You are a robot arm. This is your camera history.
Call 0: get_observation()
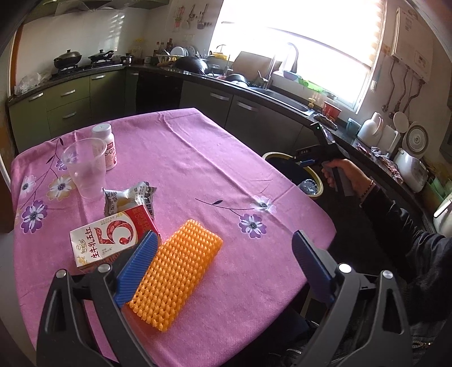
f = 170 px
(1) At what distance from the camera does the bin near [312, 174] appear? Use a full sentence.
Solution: Seen from the camera, the bin near [312, 174] lies at a depth of 58.1 centimeters.
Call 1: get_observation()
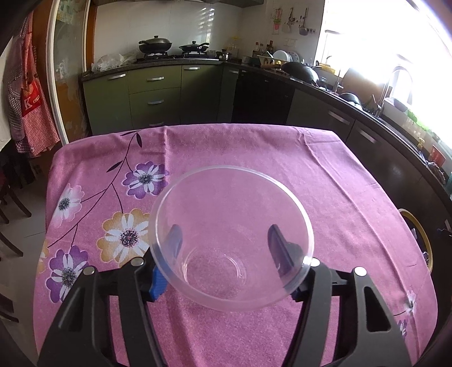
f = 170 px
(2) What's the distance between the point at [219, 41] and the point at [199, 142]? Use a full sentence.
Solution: Measured in 3D, the distance from the point at [219, 41] to the point at [199, 142] is 208.6 centimeters.
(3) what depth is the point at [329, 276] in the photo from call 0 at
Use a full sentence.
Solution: The estimated depth of the point at [329, 276] in the photo from call 0 from the camera is 6.4 centimeters.
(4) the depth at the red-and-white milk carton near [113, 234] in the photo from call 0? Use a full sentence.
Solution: Along the camera's viewing axis, the red-and-white milk carton near [113, 234] in the photo from call 0 is 16.6 centimeters out.
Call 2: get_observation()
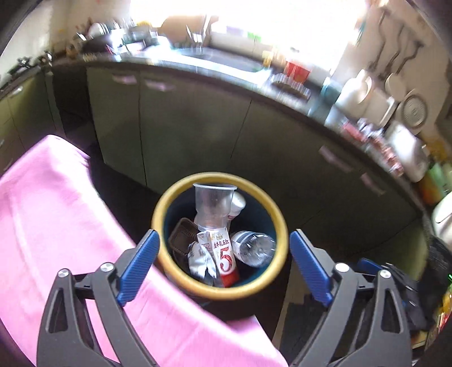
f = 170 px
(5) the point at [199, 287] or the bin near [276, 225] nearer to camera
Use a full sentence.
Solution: For the point at [199, 287] versus the bin near [276, 225], closer to the camera is the point at [199, 287].
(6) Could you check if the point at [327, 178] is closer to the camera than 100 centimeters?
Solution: yes
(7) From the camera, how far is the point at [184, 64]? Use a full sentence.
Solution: The estimated depth of the point at [184, 64] from the camera is 44.1 centimeters.
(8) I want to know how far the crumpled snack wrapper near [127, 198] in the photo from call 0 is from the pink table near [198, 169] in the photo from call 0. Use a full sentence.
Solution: Taking depth into account, the crumpled snack wrapper near [127, 198] in the photo from call 0 and the pink table near [198, 169] in the photo from call 0 are 17.1 centimeters apart.
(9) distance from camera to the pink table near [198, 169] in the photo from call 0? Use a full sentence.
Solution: The z-distance from the camera to the pink table near [198, 169] in the photo from call 0 is 35.0 centimeters.
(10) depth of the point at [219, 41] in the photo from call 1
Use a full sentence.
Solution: The z-distance from the camera to the point at [219, 41] in the photo from call 1 is 154.5 centimeters.
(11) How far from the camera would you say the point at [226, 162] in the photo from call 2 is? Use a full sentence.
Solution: The photo places the point at [226, 162] in the photo from call 2 at a depth of 62.0 centimeters.
